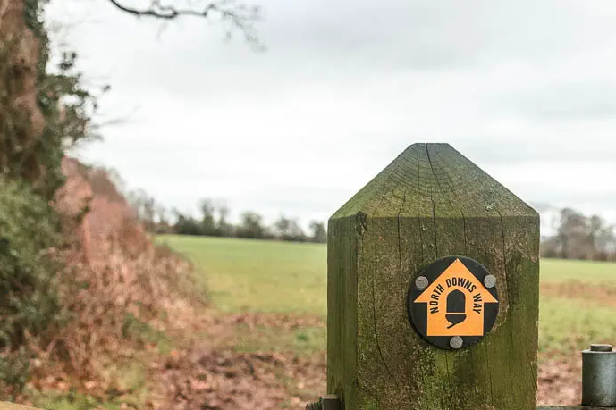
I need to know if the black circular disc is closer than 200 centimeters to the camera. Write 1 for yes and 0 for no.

1

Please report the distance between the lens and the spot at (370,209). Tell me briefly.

Approximately 92.1 centimeters.

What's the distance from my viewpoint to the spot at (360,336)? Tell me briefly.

It's roughly 91.9 centimeters from the lens.

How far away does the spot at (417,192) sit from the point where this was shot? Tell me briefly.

Roughly 93.7 centimeters from the viewpoint.

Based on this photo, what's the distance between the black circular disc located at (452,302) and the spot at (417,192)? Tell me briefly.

Estimated: 9.8 centimeters.

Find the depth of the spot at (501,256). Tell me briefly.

About 92.8 centimeters from the camera.

